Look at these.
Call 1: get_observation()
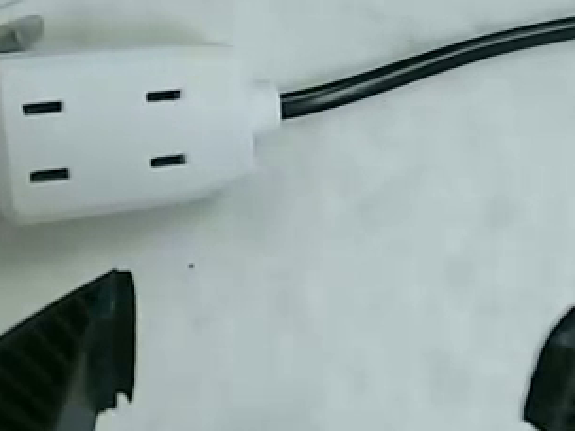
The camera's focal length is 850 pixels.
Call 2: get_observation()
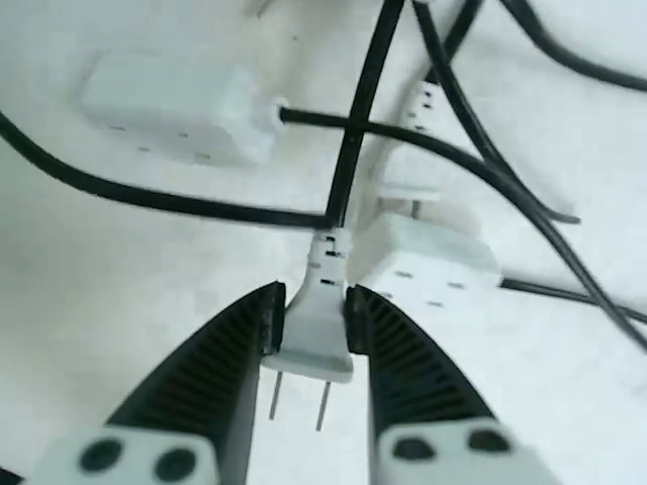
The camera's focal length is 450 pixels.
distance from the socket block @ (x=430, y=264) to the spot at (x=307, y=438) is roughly 0.132 meters
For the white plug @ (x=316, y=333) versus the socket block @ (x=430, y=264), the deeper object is the socket block.
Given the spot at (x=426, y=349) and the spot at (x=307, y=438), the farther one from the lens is the spot at (x=307, y=438).
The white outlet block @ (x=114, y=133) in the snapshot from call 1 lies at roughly 0.155 meters from the camera.
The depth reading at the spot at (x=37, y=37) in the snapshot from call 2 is 0.143 meters.
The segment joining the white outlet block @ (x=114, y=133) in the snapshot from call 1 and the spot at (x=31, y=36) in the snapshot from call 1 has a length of 0.033 meters.
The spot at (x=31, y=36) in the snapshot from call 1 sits 0.170 meters from the camera.
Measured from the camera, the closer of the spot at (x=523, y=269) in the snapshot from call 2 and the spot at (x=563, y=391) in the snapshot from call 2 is the spot at (x=523, y=269) in the snapshot from call 2.
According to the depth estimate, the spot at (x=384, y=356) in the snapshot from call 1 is 0.187 meters from the camera.
